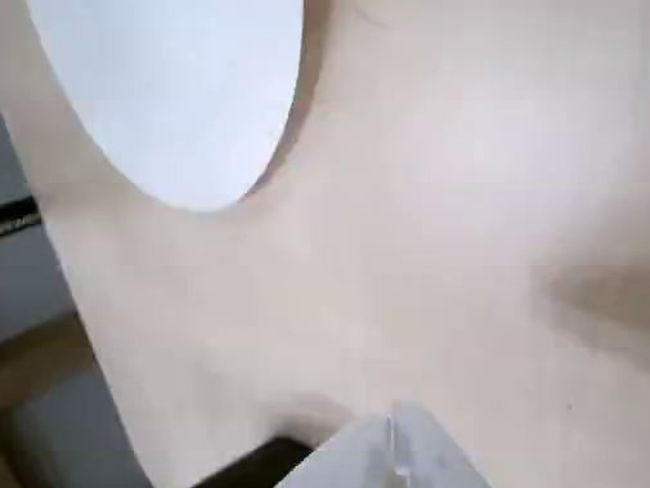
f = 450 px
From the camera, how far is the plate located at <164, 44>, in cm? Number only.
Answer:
17.0
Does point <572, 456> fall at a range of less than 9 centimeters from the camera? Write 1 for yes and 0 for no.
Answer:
0
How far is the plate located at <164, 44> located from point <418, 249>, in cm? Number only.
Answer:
12.4
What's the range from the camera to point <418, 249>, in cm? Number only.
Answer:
14.3
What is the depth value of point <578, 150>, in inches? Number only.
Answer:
4.4
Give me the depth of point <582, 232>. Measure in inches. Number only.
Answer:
4.6
